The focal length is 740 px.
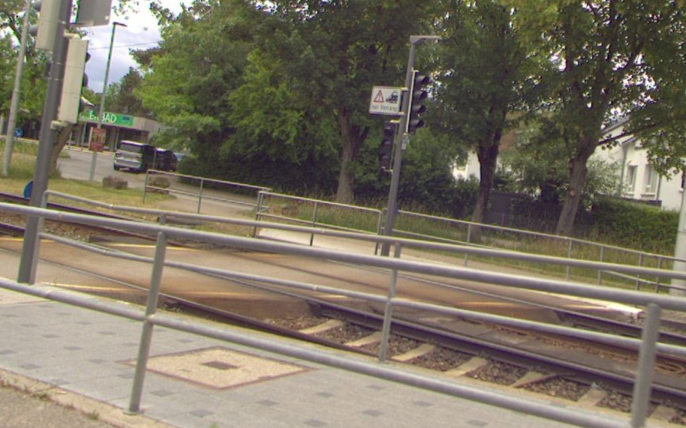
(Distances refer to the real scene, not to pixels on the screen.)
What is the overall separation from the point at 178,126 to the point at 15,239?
2809cm

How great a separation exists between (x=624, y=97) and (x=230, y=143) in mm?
23025

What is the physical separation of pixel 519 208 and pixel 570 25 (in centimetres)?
1952

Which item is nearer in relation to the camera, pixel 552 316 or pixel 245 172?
pixel 552 316

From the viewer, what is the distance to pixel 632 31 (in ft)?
57.1

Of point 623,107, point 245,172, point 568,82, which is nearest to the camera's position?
point 568,82

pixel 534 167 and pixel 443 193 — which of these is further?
pixel 443 193

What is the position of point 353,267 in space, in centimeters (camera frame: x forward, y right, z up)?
(1271, 21, -87)

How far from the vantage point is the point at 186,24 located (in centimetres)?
4850

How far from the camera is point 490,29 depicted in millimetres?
24034

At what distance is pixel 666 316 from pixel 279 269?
6124 millimetres

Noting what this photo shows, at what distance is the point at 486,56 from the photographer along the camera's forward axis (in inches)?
813

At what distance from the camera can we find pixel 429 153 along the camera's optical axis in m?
36.3

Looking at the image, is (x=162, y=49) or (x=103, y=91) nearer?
(x=103, y=91)

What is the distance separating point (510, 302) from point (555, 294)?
5.08ft

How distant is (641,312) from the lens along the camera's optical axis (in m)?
11.4

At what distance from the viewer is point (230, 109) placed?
4073 cm

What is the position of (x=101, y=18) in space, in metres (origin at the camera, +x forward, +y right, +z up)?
(7.52, -2.39, 1.89)

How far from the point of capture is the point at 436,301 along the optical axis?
10.4 m

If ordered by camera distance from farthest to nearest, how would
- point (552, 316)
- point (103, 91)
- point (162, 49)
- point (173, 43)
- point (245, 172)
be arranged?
point (162, 49)
point (173, 43)
point (245, 172)
point (103, 91)
point (552, 316)

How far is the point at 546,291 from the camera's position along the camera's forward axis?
12554 millimetres

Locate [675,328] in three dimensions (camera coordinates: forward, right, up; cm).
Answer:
(1094, 504, -167)

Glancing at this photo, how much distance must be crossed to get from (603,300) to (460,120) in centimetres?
984
